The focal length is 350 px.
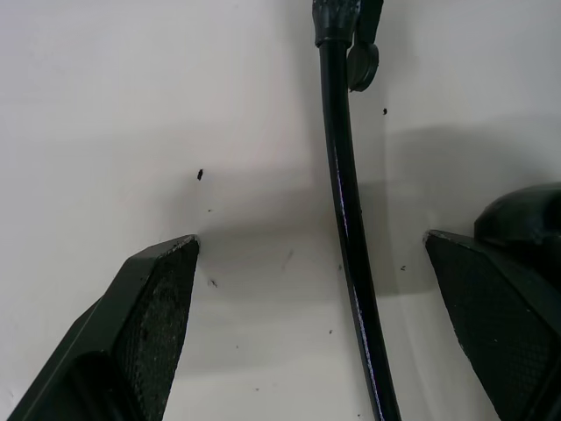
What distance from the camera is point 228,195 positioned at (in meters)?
0.104

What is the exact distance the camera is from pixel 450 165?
10.3cm

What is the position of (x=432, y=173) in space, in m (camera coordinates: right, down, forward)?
(0.046, -0.011, 0.103)

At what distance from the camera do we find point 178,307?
0.082m

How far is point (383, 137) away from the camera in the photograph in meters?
0.104

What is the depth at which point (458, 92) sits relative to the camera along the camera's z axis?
0.105 m

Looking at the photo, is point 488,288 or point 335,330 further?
point 335,330

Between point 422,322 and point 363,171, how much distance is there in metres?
0.047

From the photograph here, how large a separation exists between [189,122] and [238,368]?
7.5 cm

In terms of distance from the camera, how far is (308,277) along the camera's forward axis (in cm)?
10.4

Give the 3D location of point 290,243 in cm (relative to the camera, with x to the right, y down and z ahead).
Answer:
(0.3, 1.0, 10.4)

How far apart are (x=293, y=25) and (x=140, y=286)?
0.286ft

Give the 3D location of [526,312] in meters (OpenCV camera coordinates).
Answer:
(0.046, 0.019, 0.063)

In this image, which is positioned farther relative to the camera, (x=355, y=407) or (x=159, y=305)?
(x=355, y=407)

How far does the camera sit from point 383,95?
10.5 centimetres

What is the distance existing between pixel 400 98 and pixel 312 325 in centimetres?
7.3

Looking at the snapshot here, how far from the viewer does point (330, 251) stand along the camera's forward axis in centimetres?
10.4

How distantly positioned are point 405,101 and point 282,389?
0.308 ft

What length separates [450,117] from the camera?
4.10 inches

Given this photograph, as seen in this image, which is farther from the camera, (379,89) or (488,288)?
(379,89)
